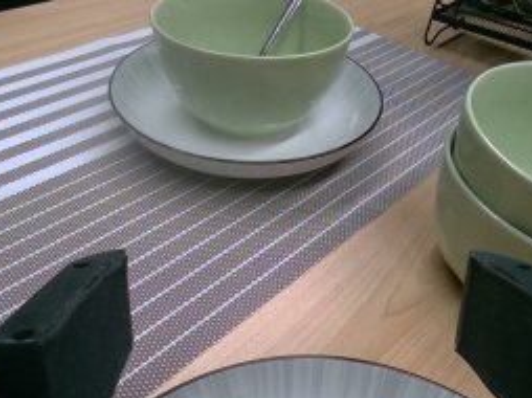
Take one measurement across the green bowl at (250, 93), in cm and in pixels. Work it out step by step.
Actual span ≈ 12.2 cm
Edge pixels: (166, 68), (338, 68)
Span in the image = 338 − 166 = 172 px
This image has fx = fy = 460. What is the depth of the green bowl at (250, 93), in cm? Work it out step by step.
Depth = focal length × actual span ÷ span in the image = 460 × 12.2 ÷ 172 = 32.6 cm
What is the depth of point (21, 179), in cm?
28.7
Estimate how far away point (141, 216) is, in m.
0.29
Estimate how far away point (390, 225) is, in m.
0.32
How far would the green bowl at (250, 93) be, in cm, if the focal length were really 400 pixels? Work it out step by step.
Depth = focal length × actual span ÷ span in the image = 400 × 12.2 ÷ 172 = 28.4 cm
